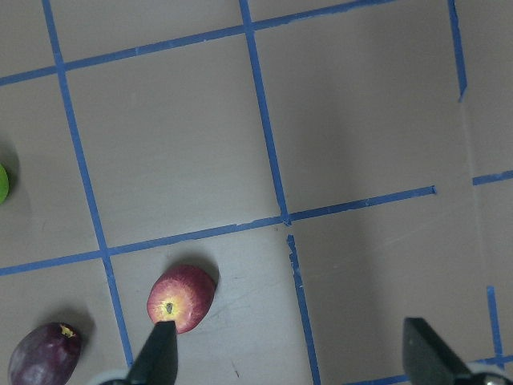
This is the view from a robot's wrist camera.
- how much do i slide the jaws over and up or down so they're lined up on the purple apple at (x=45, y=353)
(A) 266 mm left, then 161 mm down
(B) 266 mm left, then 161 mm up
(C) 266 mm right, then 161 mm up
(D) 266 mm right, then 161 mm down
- (A) 266 mm left, then 161 mm down
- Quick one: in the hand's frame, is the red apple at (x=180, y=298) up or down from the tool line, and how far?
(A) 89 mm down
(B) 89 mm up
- (A) 89 mm down
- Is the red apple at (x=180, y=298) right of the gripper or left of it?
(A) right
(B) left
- (B) left
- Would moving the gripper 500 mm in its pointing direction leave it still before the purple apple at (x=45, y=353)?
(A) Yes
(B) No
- (B) No
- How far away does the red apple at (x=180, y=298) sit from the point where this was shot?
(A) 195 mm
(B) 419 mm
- (B) 419 mm
